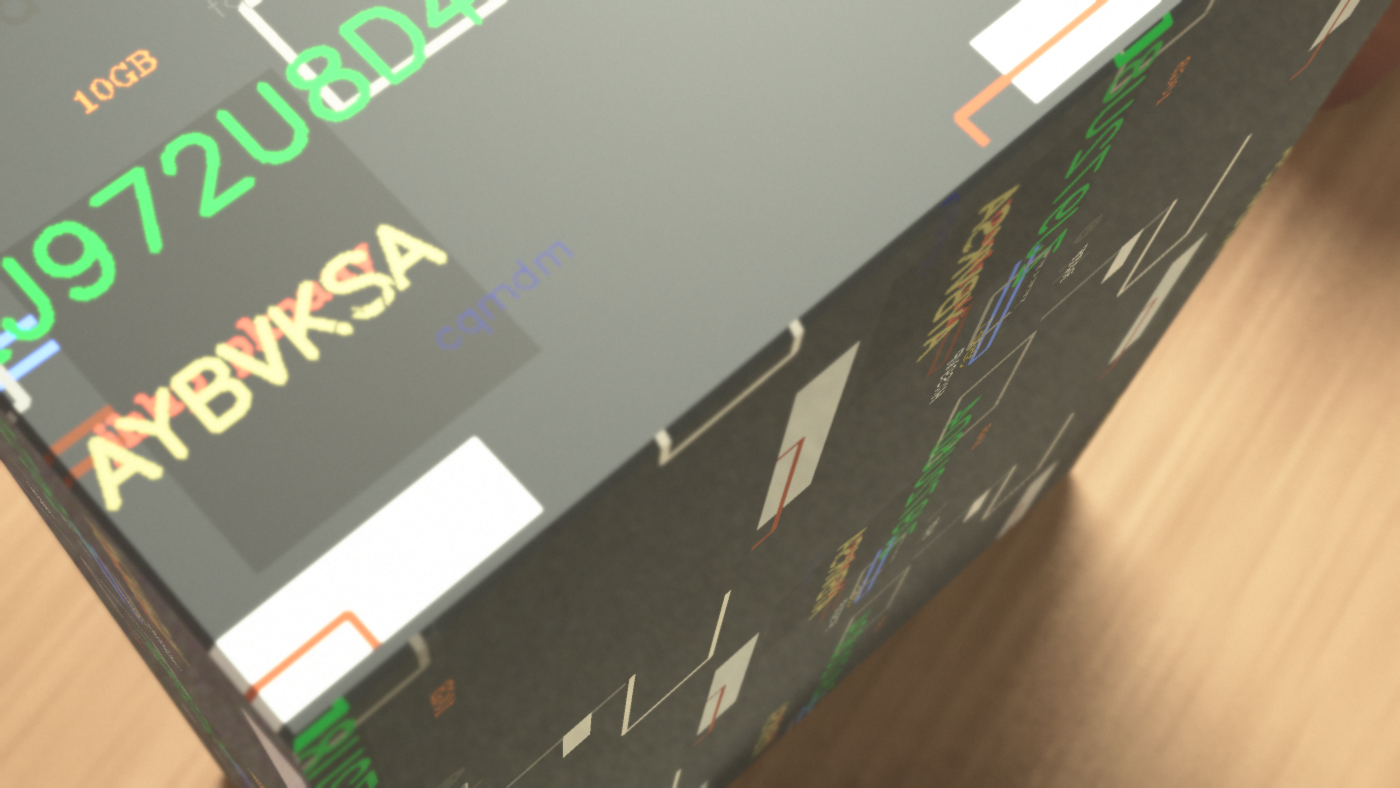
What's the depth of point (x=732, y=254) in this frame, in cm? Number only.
14.6
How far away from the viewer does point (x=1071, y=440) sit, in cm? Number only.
33.6
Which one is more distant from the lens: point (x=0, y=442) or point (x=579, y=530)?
point (x=0, y=442)
